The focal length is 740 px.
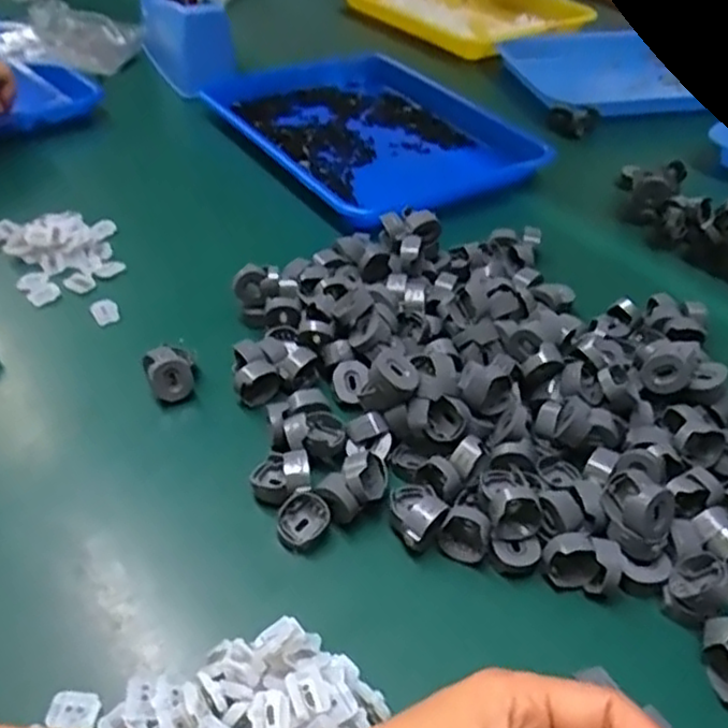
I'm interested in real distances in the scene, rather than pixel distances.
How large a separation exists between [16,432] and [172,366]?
0.347 ft

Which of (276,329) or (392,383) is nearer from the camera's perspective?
(392,383)

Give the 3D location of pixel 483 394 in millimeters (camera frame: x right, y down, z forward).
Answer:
(71, 18, 439)

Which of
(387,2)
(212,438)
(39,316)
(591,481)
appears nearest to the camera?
(591,481)

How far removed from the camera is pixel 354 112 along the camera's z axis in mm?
807

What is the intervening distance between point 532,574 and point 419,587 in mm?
60

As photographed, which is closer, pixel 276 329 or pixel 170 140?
pixel 276 329

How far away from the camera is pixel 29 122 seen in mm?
730

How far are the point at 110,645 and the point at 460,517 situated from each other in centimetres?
18.5

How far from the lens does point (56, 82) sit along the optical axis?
836mm

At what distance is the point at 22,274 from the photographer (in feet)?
1.88

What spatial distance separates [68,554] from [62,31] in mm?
741

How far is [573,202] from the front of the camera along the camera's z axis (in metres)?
0.73

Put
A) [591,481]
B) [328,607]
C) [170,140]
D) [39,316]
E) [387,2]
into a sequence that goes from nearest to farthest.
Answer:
1. [328,607]
2. [591,481]
3. [39,316]
4. [170,140]
5. [387,2]

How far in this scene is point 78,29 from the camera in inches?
35.56

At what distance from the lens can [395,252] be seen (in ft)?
1.79

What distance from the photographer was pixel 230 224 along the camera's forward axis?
0.72 meters

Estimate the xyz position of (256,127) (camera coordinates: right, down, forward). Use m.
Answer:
(-0.113, -0.247, 0.772)

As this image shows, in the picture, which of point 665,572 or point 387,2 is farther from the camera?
point 387,2

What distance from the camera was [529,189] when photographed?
2.423 ft

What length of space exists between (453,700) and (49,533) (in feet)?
0.86

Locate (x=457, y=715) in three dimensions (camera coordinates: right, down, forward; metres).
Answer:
(0.031, 0.118, 0.247)
